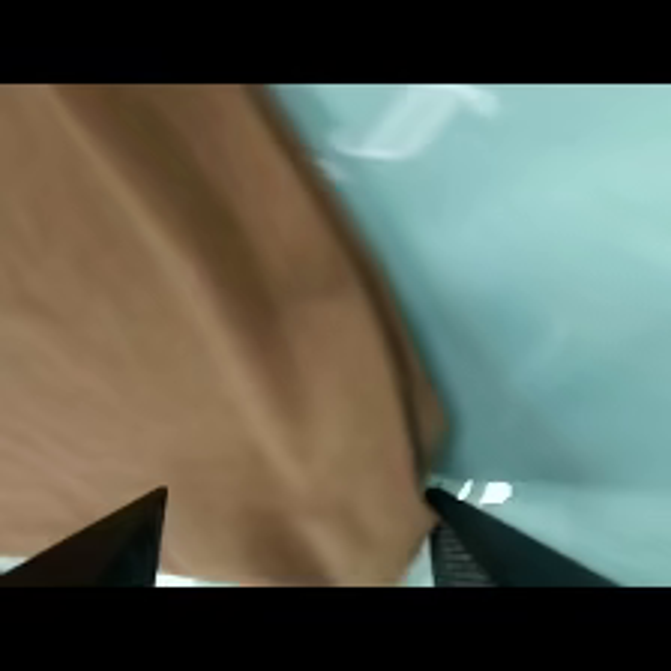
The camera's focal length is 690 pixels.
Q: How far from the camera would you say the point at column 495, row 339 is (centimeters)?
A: 14.4 cm
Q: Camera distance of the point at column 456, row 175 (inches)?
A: 5.1 in
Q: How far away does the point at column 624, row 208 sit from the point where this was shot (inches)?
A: 4.5 in
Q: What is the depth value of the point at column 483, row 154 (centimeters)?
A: 12.3 cm
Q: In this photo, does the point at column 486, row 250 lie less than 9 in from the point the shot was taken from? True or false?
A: true
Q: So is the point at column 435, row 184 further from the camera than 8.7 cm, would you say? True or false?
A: true
